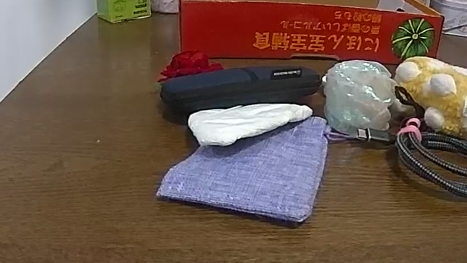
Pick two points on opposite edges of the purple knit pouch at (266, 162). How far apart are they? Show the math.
True span ≈ 9.2 cm
Edges: (196, 149), (322, 173)
Span in pixels = √((322 - 196)² + (173 - 149)²) = 128 px
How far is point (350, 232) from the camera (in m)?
0.276
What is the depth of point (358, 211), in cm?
29.5
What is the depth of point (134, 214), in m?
0.278
